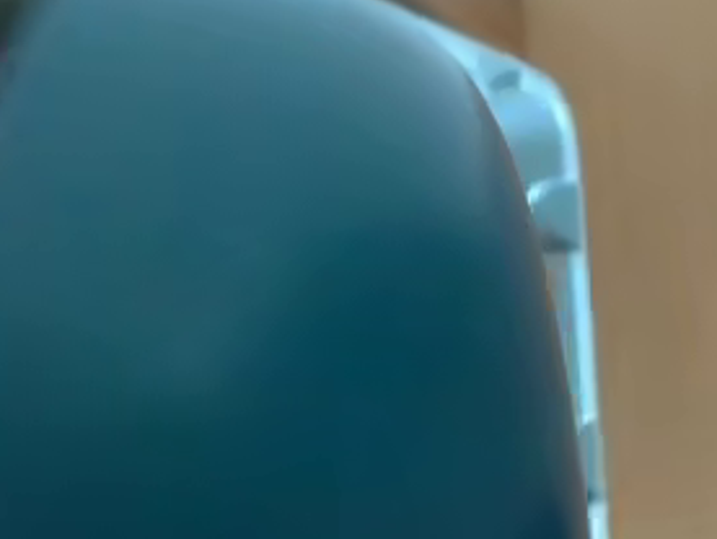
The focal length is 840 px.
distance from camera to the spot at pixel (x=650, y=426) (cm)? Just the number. 44.3
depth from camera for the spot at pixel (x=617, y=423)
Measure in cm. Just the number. 45.6
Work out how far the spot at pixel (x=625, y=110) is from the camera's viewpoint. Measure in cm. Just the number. 46.0
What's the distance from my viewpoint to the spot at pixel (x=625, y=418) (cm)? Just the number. 45.3
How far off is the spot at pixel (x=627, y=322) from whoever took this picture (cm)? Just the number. 45.4
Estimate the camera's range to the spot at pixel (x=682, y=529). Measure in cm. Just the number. 43.0
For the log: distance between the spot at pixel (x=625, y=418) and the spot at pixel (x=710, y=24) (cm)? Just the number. 22.2
